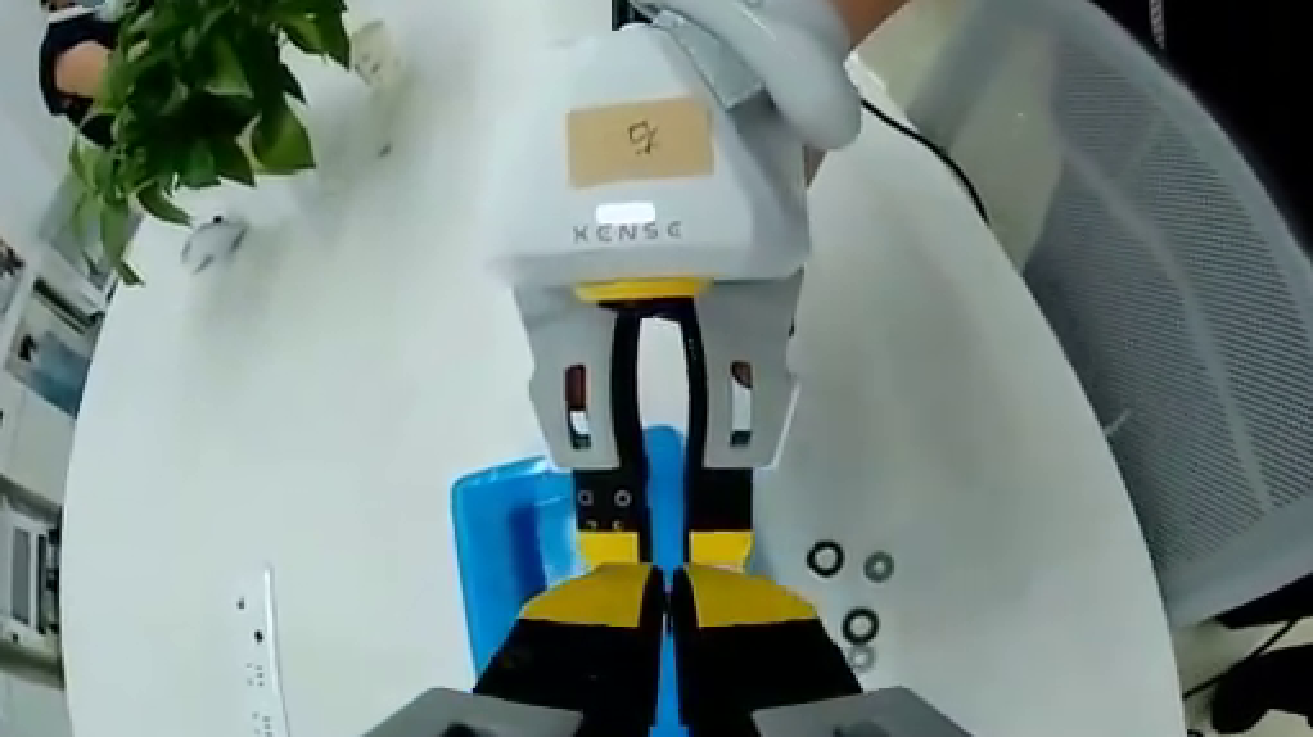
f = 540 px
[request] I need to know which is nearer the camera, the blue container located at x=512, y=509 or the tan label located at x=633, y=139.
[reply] tan label
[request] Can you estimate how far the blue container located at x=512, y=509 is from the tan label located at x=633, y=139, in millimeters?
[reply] 251
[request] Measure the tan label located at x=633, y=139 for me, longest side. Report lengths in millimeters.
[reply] 25
